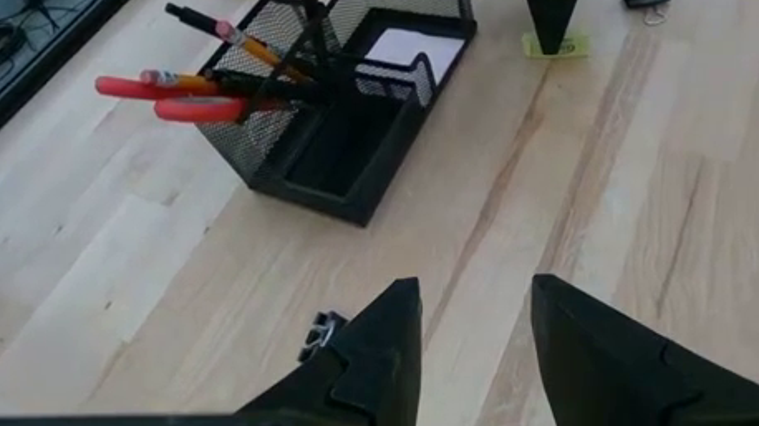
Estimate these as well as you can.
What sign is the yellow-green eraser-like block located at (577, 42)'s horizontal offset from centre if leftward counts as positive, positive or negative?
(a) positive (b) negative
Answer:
(b) negative
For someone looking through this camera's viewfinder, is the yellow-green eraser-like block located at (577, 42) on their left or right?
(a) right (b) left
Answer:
(a) right
